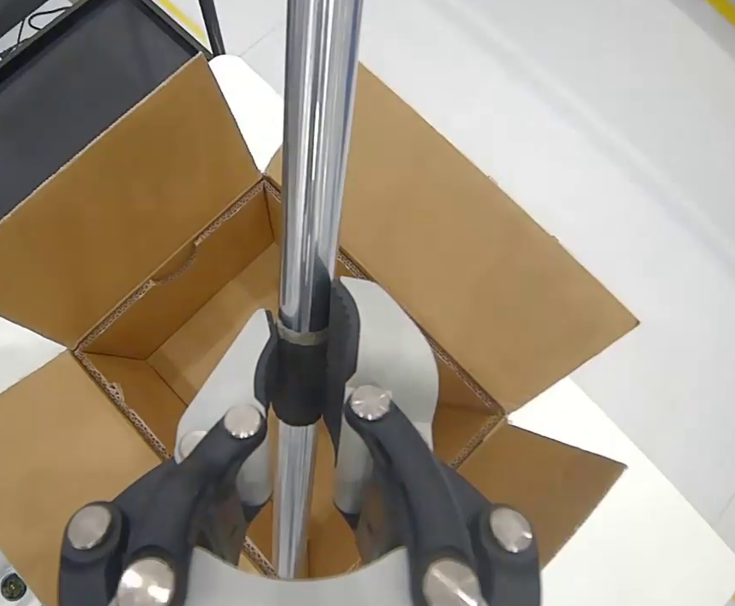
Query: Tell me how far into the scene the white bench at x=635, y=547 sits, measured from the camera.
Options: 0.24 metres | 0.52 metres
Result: 0.52 metres
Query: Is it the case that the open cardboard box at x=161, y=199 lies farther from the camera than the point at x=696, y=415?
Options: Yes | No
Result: No
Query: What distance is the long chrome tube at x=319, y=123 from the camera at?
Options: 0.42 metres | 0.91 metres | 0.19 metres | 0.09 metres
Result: 0.09 metres
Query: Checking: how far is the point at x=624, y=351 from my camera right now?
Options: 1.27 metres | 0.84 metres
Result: 1.27 metres
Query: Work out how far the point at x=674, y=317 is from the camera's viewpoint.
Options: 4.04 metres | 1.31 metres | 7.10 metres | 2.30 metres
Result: 1.31 metres
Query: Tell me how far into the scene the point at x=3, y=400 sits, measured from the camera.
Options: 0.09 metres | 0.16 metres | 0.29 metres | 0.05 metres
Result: 0.29 metres
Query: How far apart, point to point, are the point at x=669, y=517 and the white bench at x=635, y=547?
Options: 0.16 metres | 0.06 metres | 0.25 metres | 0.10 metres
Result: 0.06 metres
